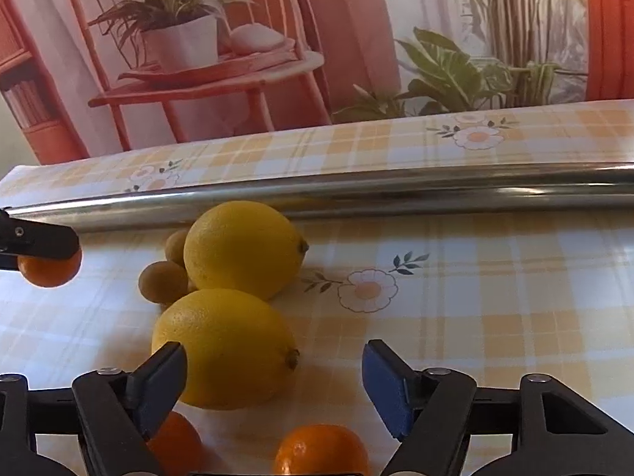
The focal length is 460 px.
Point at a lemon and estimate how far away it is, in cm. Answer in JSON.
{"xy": [239, 346], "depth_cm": 17.8}
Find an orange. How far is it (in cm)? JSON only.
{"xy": [314, 448], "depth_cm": 14.6}
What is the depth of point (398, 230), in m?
0.26
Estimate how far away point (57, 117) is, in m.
0.87
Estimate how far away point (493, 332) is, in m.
0.19
